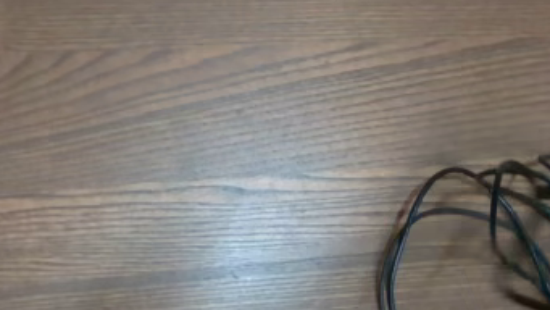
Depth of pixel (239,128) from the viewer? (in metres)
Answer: About 0.456 metres
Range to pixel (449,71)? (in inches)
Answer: About 19.9 inches
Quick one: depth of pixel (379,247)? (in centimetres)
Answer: About 44.9 centimetres
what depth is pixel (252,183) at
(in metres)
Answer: About 0.444 metres
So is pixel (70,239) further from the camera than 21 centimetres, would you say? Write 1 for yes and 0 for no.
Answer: 1
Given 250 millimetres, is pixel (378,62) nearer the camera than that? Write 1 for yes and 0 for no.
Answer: 0
